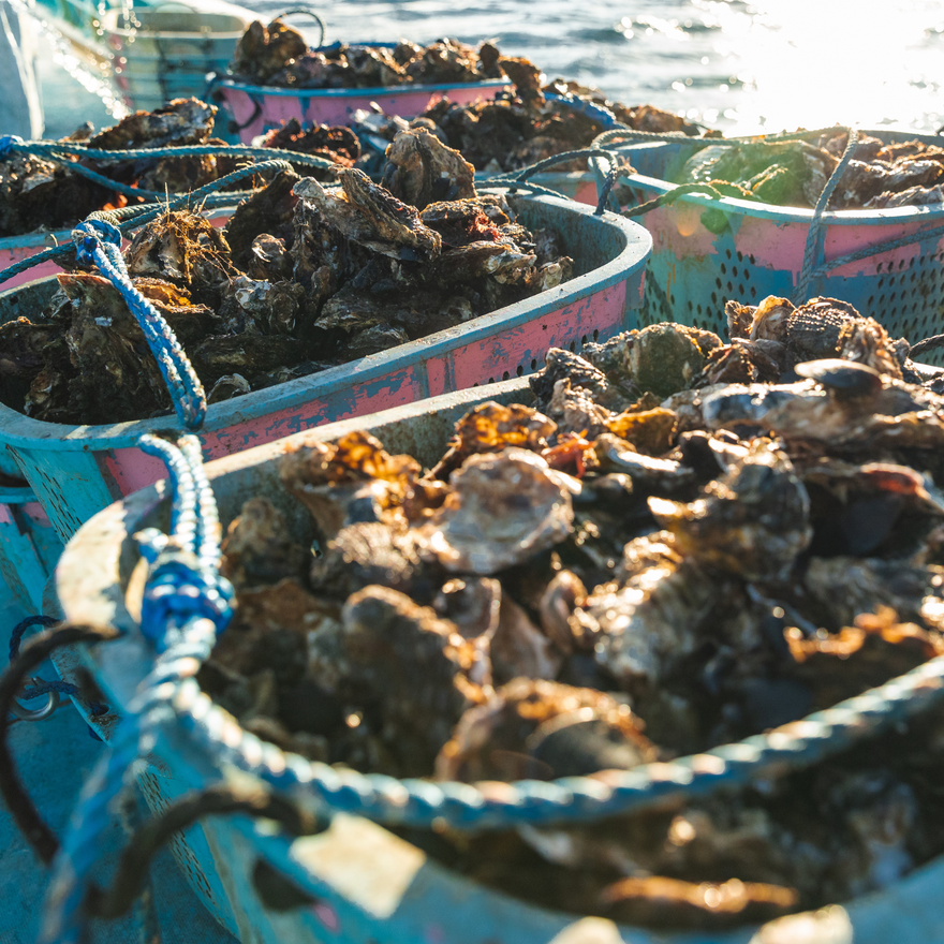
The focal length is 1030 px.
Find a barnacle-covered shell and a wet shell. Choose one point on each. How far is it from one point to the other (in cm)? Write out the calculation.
Barnacle-covered shell: pixel (543, 736), depth ≈ 53.5 cm
Wet shell: pixel (500, 513), depth ≈ 64.4 cm
Gap across the image ≈ 11.3 cm
Depth gap = 64.4 - 53.5 = 10.9 cm
Distance = √(gap across the image² + depth gap²) = √(11.3² + 10.9²) = 15.7 cm
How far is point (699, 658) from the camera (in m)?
0.603
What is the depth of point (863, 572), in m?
0.615
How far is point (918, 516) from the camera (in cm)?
63.7
